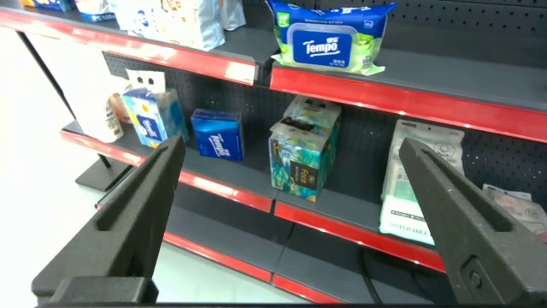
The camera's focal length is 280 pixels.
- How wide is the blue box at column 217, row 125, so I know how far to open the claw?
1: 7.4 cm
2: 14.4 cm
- 2: 14.4 cm
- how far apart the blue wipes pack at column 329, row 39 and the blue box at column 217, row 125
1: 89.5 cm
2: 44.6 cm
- 2: 44.6 cm
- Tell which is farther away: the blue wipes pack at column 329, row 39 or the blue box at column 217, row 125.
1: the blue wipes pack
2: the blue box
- 2: the blue box
